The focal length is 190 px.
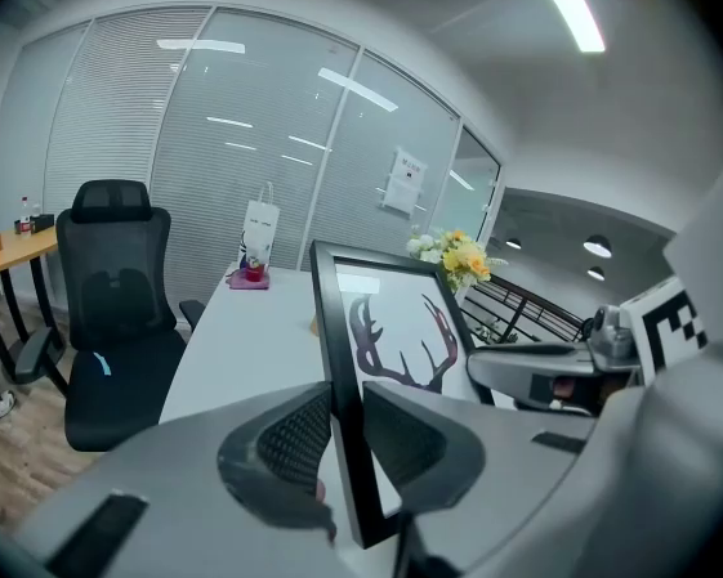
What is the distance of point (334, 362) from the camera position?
0.110 m

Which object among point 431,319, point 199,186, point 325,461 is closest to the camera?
point 431,319

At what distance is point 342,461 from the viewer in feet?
0.307

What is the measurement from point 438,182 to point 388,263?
1.851 metres

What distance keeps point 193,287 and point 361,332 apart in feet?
4.945

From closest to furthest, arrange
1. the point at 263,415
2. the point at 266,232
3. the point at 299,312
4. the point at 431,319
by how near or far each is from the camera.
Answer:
1. the point at 263,415
2. the point at 431,319
3. the point at 299,312
4. the point at 266,232

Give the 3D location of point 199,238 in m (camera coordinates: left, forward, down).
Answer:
(1.044, 0.988, -0.323)

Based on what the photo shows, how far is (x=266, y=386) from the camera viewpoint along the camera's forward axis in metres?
0.293

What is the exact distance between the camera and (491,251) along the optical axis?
4.929 meters

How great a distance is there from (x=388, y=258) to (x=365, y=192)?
4.535 ft

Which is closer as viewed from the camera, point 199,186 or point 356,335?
point 356,335

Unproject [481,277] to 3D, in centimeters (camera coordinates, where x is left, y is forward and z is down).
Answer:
(-30.4, 45.5, -2.8)

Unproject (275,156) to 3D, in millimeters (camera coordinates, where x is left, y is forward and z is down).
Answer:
(532, 1001, -840)

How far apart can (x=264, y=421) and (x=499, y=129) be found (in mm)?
3008

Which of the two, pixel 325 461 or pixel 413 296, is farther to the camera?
pixel 325 461

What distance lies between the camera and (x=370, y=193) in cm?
137.7

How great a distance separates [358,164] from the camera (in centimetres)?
124.5

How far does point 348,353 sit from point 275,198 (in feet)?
4.270

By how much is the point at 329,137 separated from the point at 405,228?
3.096ft

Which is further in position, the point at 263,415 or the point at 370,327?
the point at 370,327

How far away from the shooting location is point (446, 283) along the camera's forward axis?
184 mm

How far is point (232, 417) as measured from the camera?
5.9cm

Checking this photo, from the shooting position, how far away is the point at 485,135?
1579 mm
